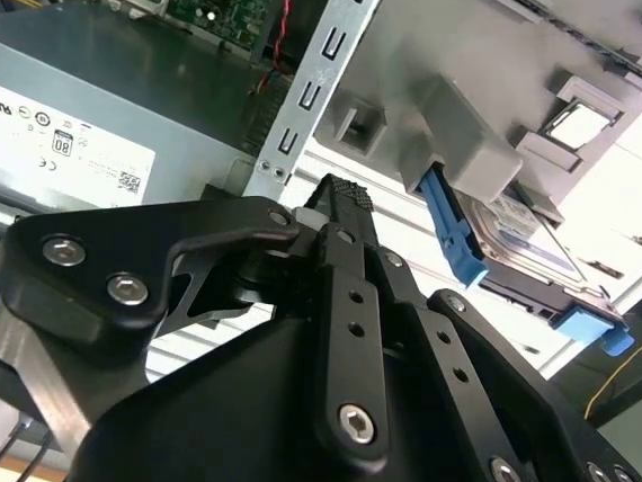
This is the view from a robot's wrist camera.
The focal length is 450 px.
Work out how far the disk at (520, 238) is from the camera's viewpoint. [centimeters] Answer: 28.6
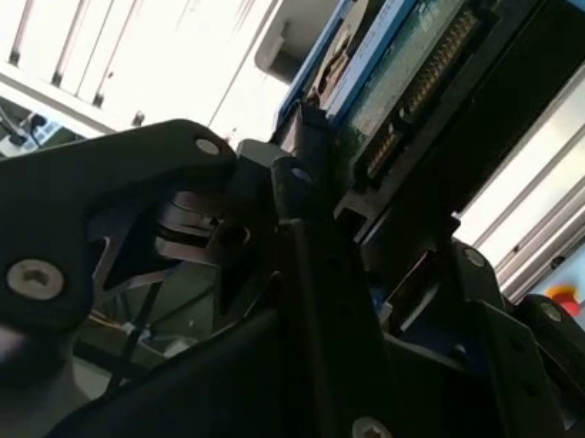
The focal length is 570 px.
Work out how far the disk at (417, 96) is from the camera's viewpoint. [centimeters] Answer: 11.3
